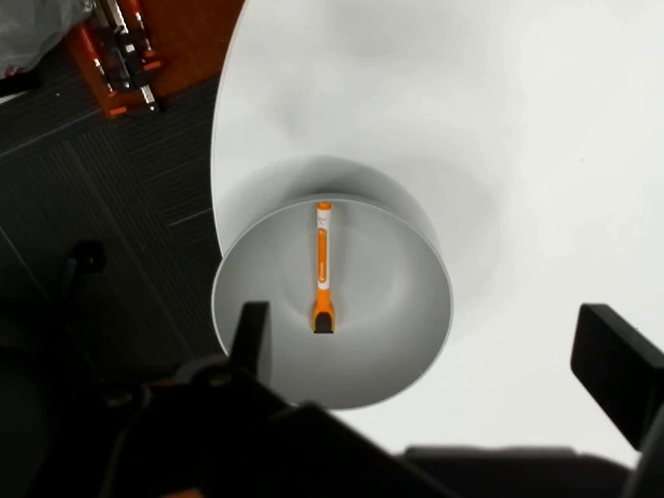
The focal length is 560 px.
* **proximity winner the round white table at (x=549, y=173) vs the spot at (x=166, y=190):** the round white table at (x=549, y=173)
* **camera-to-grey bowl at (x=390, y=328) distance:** 0.46 m
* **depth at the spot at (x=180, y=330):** 1.33 m
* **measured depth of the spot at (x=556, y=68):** 0.39 m
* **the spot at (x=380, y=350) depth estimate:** 0.46 m
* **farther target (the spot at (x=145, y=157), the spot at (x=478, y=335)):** the spot at (x=145, y=157)
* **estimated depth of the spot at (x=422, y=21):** 0.38 m
